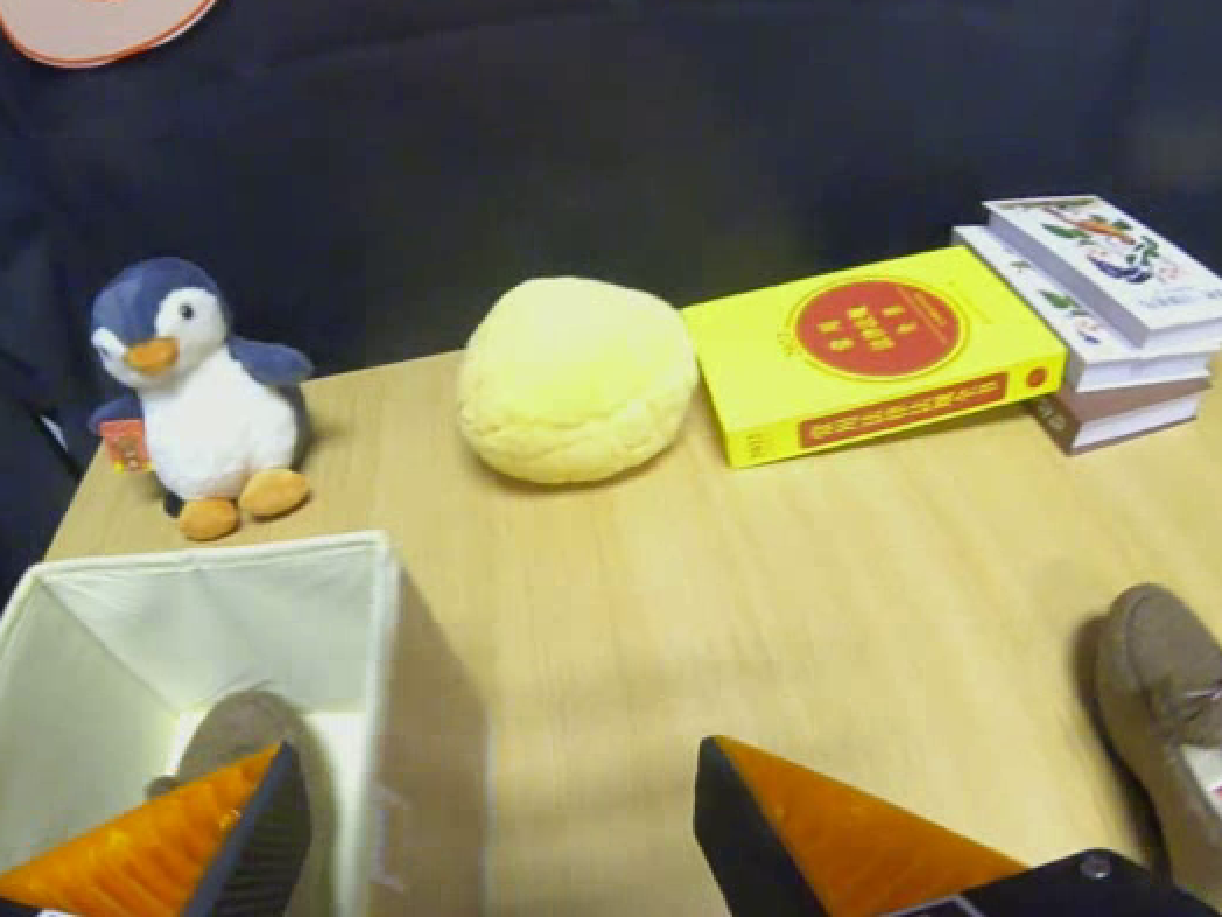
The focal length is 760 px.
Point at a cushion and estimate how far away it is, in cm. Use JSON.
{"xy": [574, 376], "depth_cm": 47.8}
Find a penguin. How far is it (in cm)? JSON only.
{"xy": [197, 397], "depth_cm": 52.8}
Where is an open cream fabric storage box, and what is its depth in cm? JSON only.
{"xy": [406, 747], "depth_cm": 25.7}
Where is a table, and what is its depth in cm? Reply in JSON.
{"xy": [759, 605], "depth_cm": 42.9}
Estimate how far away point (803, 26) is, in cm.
54.4
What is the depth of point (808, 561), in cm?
44.6
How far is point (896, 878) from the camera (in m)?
0.081
